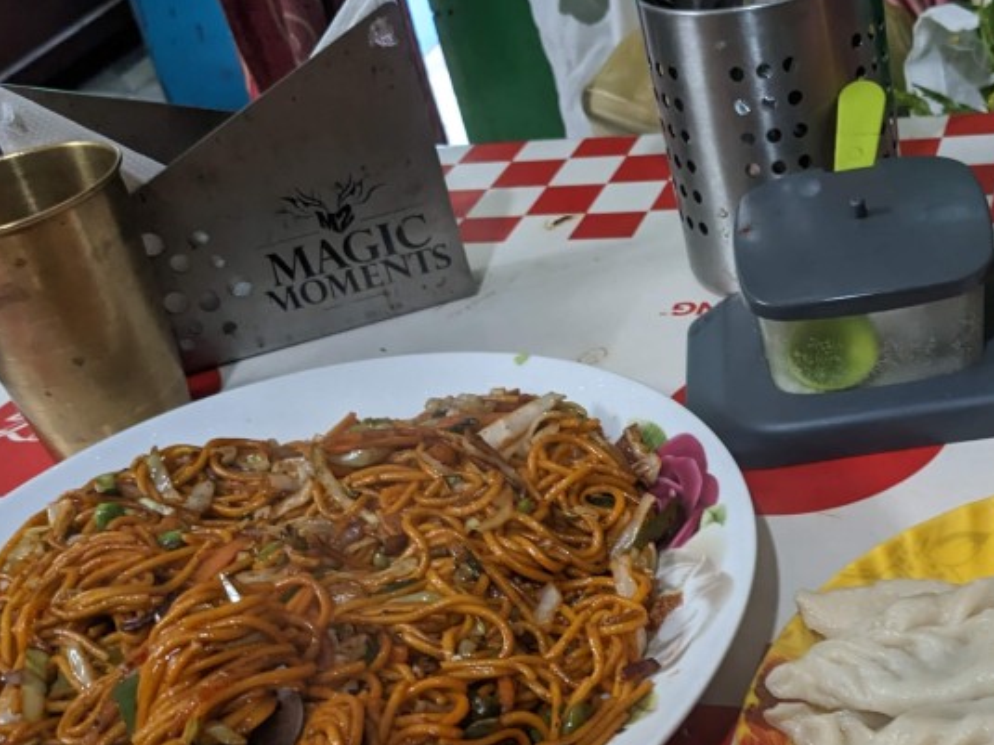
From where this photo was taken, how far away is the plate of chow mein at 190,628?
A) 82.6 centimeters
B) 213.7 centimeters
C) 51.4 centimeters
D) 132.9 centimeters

C) 51.4 centimeters

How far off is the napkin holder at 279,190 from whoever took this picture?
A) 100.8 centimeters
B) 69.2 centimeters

B) 69.2 centimeters

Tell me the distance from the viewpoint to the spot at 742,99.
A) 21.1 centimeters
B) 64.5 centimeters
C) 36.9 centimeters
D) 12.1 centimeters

B) 64.5 centimeters

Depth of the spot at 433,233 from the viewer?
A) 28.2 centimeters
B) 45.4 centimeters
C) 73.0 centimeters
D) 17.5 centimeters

C) 73.0 centimeters

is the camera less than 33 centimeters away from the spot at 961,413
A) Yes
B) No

B) No

